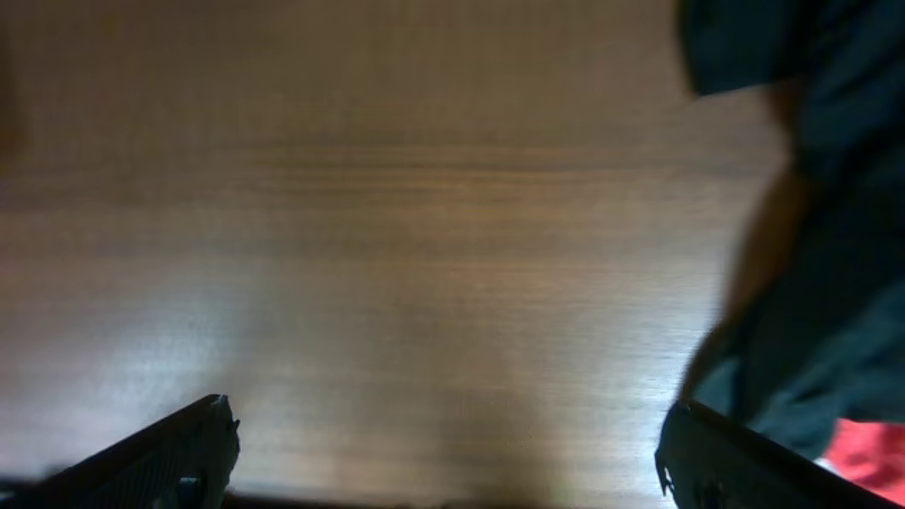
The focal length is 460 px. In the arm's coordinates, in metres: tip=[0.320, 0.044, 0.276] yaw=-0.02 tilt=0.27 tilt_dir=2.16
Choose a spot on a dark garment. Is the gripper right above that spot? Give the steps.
Dark garment: at (835, 283)
Where the gripper would land: (507, 224)
Offset right in the picture ≈ 0.221 m
Offset up in the picture ≈ -0.028 m
Picture right, in the arm's axes = (cos(yaw), sin(yaw)) = (cos(-0.02), sin(-0.02)) = (1.000, -0.020)
Picture up, in the arm's axes = (-sin(yaw), cos(yaw)) = (0.020, 1.000)
Move = offset right × picture right + offset up × picture up = 0.221 × (1.000, -0.020) + (-0.028) × (0.020, 1.000) = (0.220, -0.032) m
New position = tip + move = (0.320, 0.044) + (0.220, -0.032) = (0.540, 0.012) m
Length of the move = √(0.220² + (-0.032)²) = 0.222 m
Lined up (within 0.02 m)? 0.222 ≥ 0.02, so no
